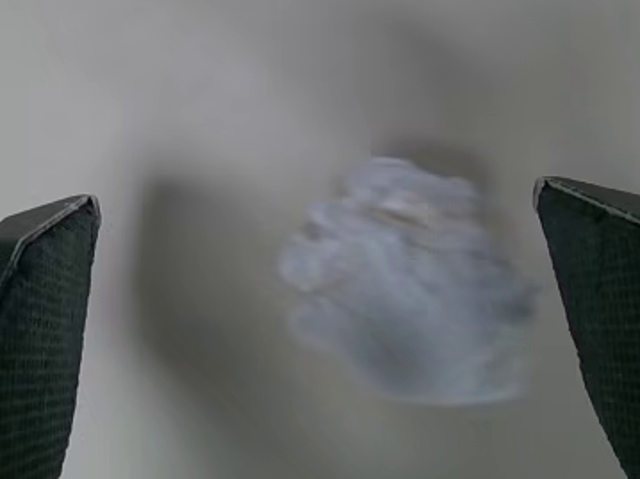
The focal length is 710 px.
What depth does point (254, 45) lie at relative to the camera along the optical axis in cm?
13.1

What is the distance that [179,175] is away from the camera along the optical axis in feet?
0.41

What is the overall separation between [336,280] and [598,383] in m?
0.04

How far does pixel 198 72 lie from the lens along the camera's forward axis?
130mm

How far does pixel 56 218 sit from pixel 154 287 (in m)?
0.04

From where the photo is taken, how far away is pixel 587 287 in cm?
9.0

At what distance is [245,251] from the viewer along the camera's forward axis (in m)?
0.12

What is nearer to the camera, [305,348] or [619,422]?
[619,422]

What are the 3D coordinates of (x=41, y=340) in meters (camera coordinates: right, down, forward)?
(-0.030, 0.011, 0.074)

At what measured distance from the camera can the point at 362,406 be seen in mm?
115

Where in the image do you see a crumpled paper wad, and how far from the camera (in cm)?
[410, 296], 11.6 cm

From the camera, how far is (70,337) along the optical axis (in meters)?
0.09

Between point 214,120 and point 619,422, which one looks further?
point 214,120

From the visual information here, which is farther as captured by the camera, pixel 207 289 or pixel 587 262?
pixel 207 289

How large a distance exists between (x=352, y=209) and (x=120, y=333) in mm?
44

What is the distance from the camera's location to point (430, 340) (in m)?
0.11

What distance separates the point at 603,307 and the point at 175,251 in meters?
0.07

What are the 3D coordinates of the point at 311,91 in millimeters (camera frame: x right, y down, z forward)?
(-2, -27, 129)
